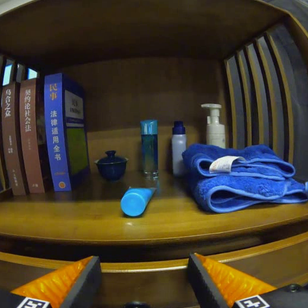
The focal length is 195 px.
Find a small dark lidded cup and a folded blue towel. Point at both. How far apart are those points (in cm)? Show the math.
Small dark lidded cup: pixel (112, 165), depth ≈ 40.9 cm
Folded blue towel: pixel (243, 182), depth ≈ 22.5 cm
Offset across the image ≈ 19.9 cm
Depth offset = 40.9 - 22.5 = 18.4 cm
Total distance = sqrt(offset across the image^2 + depth offset^2) = sqrt(19.9^2 + 18.4^2) = 27.1 cm
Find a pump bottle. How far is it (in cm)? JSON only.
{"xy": [215, 126], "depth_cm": 40.9}
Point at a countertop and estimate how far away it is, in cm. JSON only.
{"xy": [92, 218], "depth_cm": 23.6}
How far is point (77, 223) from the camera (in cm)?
22.1
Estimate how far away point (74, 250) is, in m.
0.17
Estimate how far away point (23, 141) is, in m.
0.33
